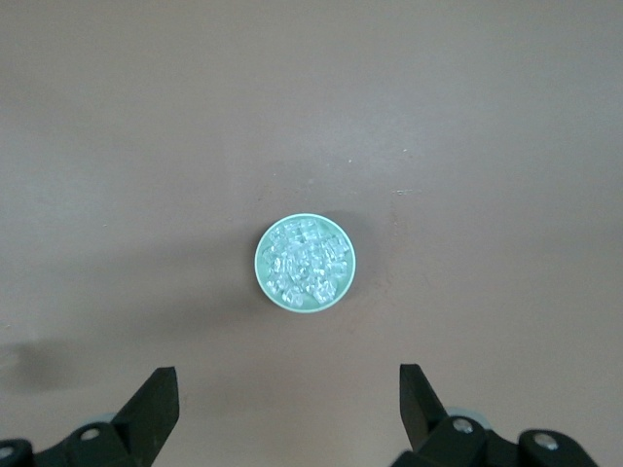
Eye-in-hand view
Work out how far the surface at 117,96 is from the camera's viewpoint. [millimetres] Estimated at 523 mm.
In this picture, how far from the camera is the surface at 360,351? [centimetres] Its depth is about 57.5 cm.
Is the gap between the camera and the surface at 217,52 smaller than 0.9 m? Yep
